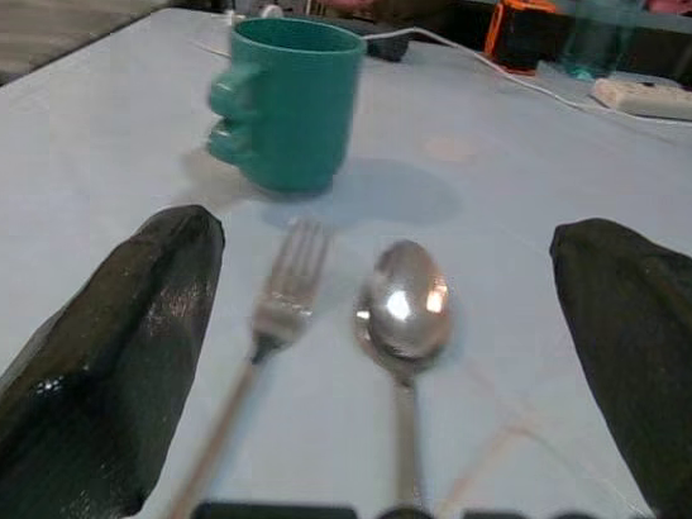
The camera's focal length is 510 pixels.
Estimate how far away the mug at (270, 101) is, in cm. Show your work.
Physical span ≈ 7.9 cm
Endpoints: (210, 90), (352, 117)
Apparent span = √((352 − 210)² + (117 − 90)²) = 145 px
Distance from the camera = focal length × physical span / apparent span = 510 × 7.9 / 145 = 27.8 cm
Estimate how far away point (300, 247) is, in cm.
27.1
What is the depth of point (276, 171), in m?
0.293
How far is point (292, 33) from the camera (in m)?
0.315
